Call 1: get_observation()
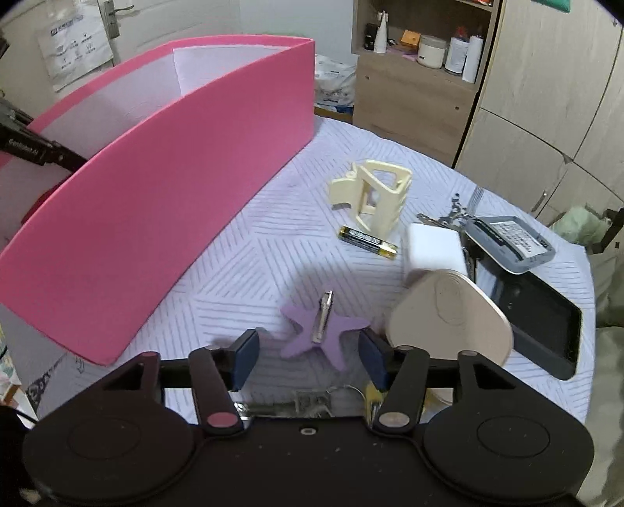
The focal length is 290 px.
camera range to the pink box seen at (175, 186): 5.9in
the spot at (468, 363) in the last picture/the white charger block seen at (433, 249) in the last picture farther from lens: the white charger block seen at (433, 249) in the last picture
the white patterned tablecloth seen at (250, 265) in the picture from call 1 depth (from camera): 7.9in
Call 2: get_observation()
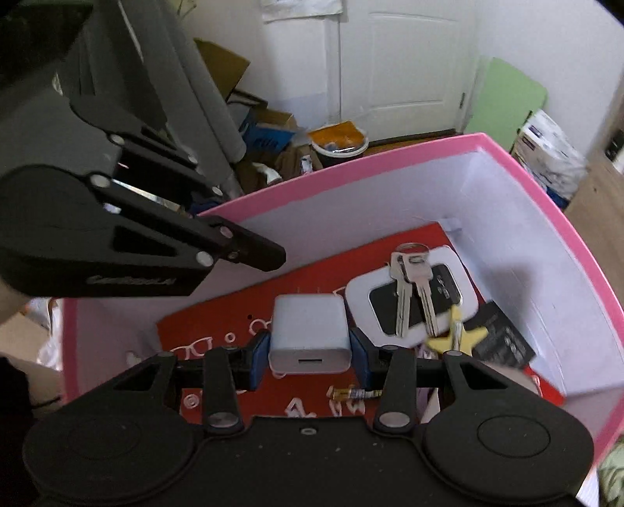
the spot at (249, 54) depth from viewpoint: 33.3in
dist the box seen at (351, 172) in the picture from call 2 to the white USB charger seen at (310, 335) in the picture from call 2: 3.6in
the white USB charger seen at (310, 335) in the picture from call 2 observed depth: 4.9in
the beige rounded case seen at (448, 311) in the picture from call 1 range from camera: 6.0in
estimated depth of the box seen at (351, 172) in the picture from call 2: 6.1in
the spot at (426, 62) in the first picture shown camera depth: 30.8in
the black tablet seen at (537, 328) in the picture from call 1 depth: 6.1in
